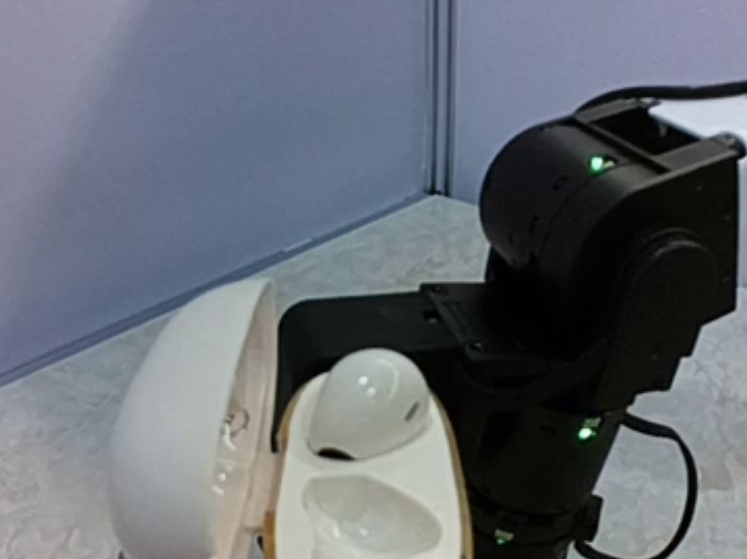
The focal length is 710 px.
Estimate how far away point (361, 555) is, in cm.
7.0
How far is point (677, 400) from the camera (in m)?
0.54
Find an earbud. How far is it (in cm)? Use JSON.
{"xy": [373, 402], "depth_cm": 8.5}
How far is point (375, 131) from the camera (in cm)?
91.7
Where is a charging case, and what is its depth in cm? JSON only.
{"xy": [369, 537], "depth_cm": 7.3}
